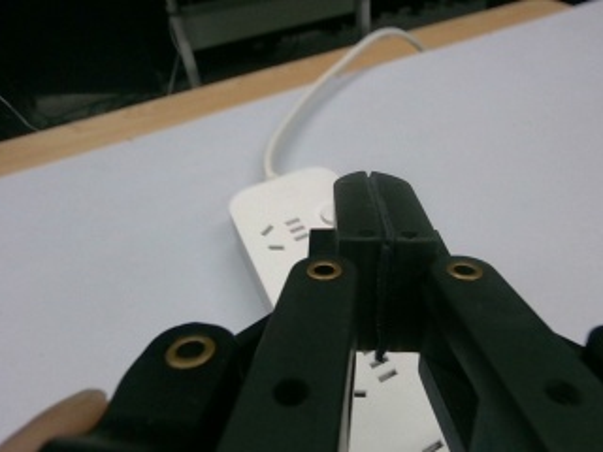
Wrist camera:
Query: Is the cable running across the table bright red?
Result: No, the cable is white.
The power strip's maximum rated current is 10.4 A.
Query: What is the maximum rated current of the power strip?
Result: The power strip's maximum rated current is 10.4 A.
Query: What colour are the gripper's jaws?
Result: The gripper's jaws are black.
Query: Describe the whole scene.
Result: A dark gripper is held over a white power strip lying on a pale tabletop with a wooden edge. The strip's cord curves away towards the far side of the table, and the background beyond is dark. Part of what looks like a fingertip shows in the lower left corner.
Query: Estimate depth: the power strip at (283, 230).
Result: About 0.223 m.
